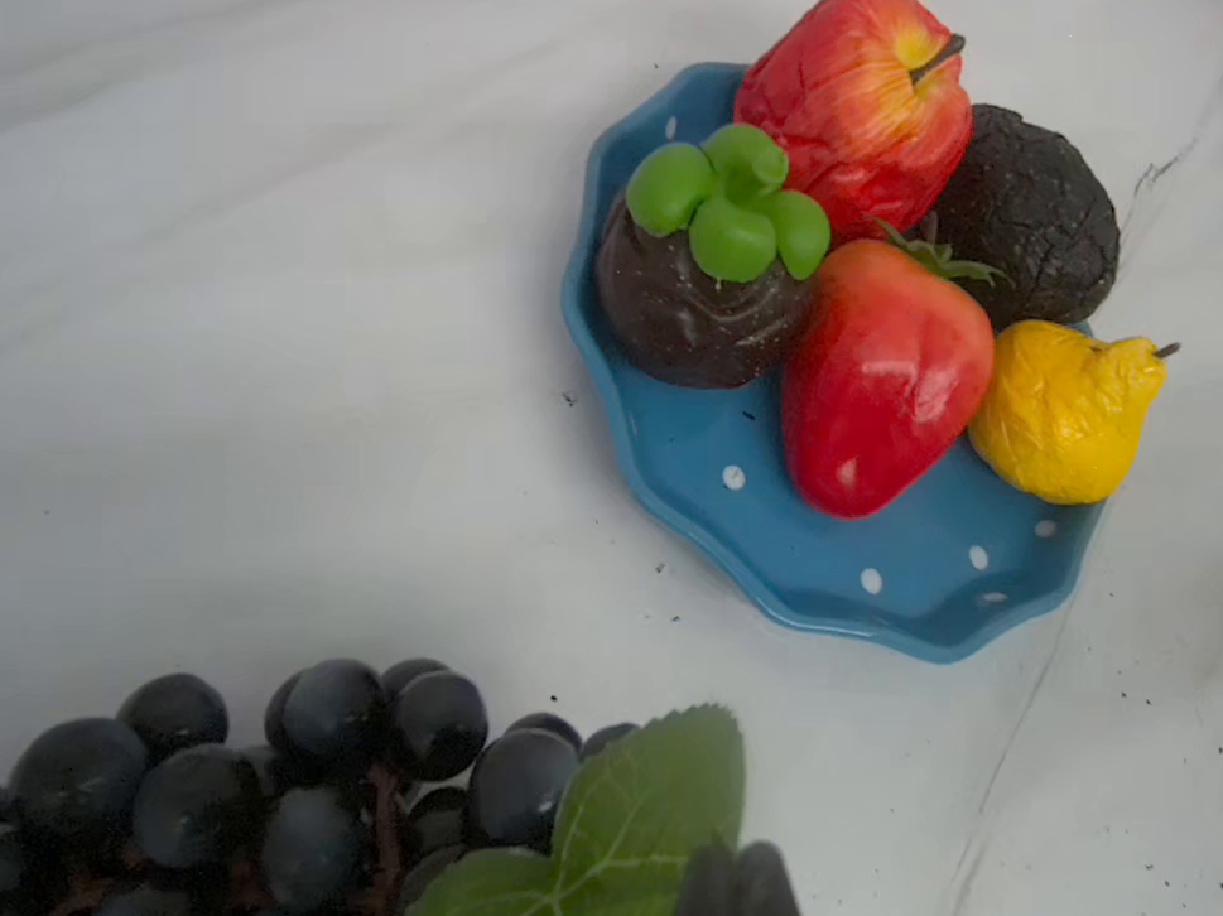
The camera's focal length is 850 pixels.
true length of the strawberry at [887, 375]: 0.08m.
